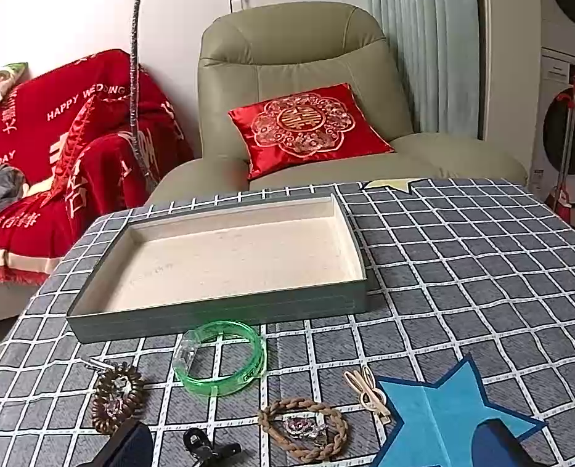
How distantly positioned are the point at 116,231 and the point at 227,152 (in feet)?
2.572

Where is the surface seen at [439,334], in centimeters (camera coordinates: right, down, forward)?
(12.7, 8.1, 29.0)

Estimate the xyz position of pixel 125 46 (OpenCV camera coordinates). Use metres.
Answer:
(-0.781, -0.952, 1.578)

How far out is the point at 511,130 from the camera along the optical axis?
1223mm

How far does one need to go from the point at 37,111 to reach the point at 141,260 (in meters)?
1.495

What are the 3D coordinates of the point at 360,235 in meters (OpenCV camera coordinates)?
(0.089, 0.001, 0.459)

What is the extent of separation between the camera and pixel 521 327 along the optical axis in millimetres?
283

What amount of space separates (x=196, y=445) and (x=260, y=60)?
54.05 inches

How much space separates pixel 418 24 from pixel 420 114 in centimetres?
37.2

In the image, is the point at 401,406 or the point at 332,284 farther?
the point at 332,284

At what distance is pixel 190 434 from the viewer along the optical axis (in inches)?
8.23

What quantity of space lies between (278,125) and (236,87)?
33.7 cm

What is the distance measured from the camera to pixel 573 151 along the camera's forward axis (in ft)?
5.153

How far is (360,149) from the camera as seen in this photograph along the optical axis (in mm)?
1050

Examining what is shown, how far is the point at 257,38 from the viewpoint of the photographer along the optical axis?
51.47 inches

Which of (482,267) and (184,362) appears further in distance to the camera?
(482,267)

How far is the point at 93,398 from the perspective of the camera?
252 mm

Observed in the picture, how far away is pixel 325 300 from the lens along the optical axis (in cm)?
31.8

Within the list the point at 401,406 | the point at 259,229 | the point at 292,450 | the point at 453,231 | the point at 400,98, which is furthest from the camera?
the point at 400,98

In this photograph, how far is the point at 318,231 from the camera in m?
0.475

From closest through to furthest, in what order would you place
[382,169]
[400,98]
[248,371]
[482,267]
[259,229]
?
[248,371]
[482,267]
[259,229]
[382,169]
[400,98]

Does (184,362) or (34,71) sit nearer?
(184,362)

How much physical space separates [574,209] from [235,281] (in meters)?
2.226
